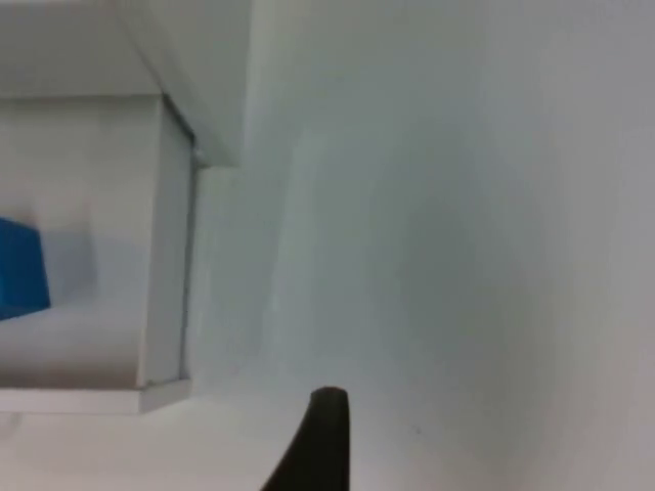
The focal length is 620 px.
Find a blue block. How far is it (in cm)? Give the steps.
Location: (24, 280)
Edges: (25, 226), (25, 314)
Size in pixels = 314 − 226 = 88 px
Physical size ≈ 5.5 cm
Distance from the camera = focal length × physical size ÷ size in pixels = 620 × 5.5 ÷ 88 = 38.8 cm
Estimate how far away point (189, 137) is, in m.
0.37
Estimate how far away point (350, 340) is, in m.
0.37
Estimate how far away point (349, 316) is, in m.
0.38
